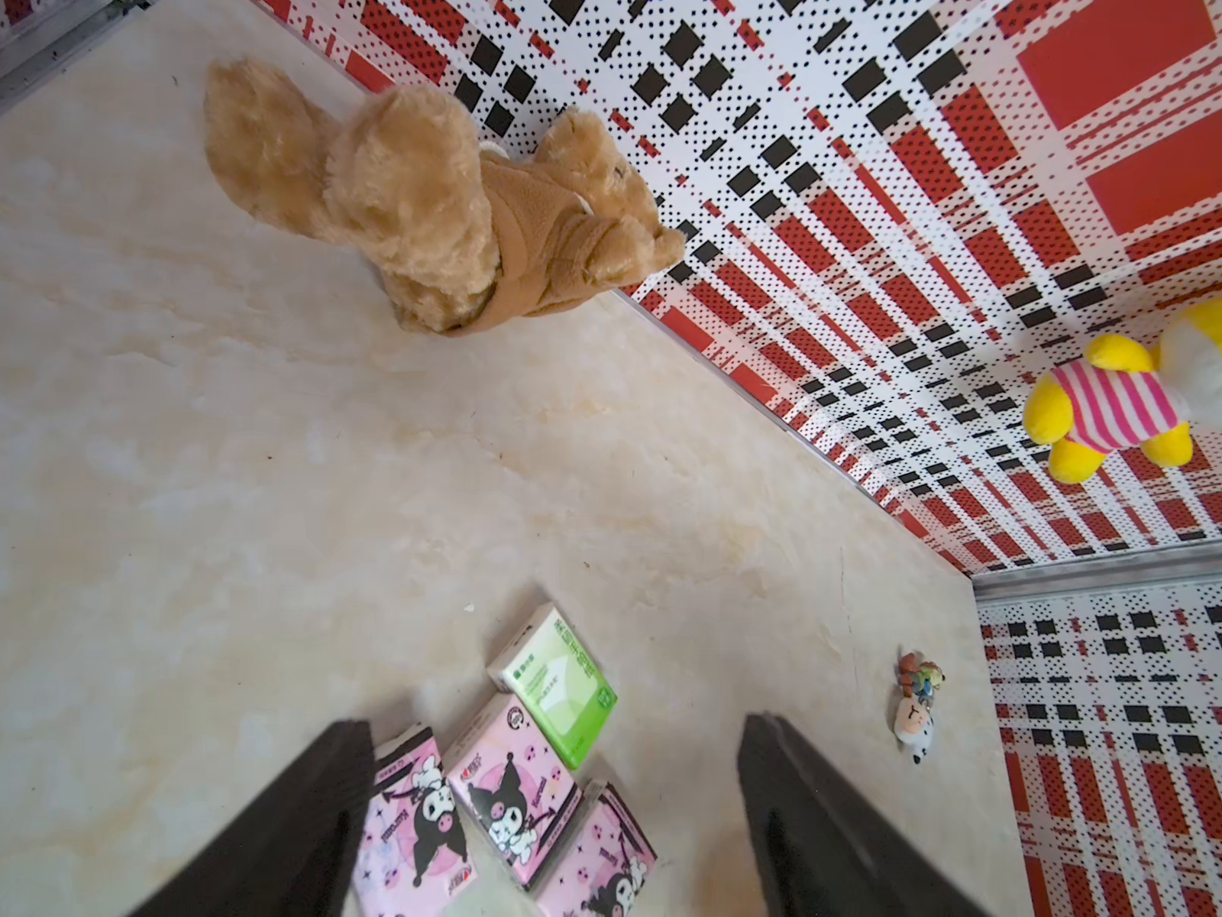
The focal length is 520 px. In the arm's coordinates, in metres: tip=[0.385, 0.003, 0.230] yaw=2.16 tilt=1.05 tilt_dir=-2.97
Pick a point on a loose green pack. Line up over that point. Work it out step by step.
Loose green pack: at (557, 687)
Spot straight below the gripper: (304, 728)
Error right in the image ~ 0.135 m
Error up in the image ~ 0.020 m
Image right, in the arm's axes = (cos(yaw), sin(yaw)) = (cos(2.16), sin(2.16)) = (-0.556, 0.831)
Image up, in the arm's axes = (-sin(yaw), cos(yaw)) = (-0.831, -0.556)
Move = error right * image right + error up * image up = 0.135 * (-0.556, 0.831) + 0.020 * (-0.831, -0.556) = (-0.092, 0.101) m
New position = tip + move = (0.385, 0.003) + (-0.092, 0.101) = (0.293, 0.104) m
Distance to move = sqrt((-0.092)**2 + 0.101**2) = 0.137 m
Lined up before the move (within 0.02 m)? 0.137 >= 0.02, so no
